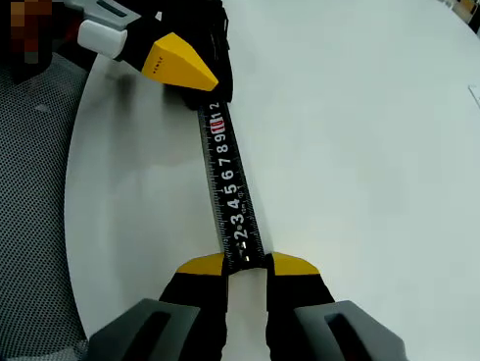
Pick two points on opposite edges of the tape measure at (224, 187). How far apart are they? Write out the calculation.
Real span ≈ 2.4 cm
Edge pixels: (210, 190), (246, 183)
Apparent span = √((246 − 210)² + (190 − 183)²) = 37 px
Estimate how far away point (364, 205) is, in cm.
13.5
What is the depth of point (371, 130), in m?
0.159
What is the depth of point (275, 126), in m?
0.165
